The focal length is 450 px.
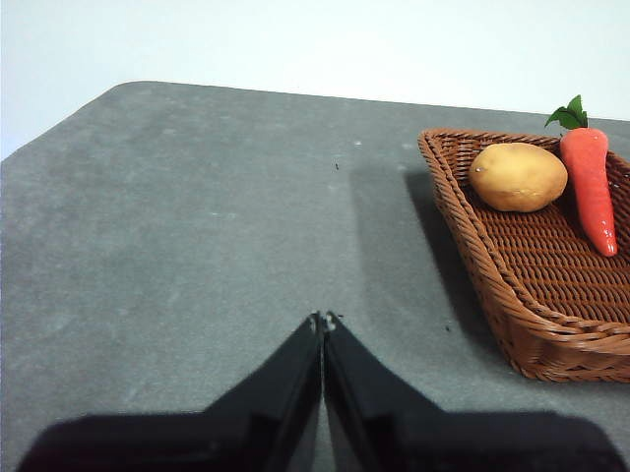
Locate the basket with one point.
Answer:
[532,296]

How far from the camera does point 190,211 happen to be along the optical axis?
39.1cm

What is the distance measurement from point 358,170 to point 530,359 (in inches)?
11.41

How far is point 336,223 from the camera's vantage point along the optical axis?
1.303 feet

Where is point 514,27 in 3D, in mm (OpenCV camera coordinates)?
(288, -315, 675)

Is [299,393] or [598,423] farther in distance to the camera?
[598,423]

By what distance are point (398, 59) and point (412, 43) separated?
0.030m

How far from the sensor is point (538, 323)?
22.5cm

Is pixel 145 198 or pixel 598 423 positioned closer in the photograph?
pixel 598 423

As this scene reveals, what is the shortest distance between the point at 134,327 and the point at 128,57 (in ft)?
1.886

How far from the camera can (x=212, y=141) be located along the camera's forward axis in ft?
1.731

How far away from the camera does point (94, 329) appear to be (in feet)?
0.883

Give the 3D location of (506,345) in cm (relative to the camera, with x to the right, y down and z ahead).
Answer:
(11.0, 6.5, 26.9)

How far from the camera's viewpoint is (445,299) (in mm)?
323

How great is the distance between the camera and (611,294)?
1.065ft

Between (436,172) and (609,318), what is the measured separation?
6.36 inches

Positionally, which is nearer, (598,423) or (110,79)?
(598,423)

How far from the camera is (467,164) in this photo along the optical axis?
1.501 ft
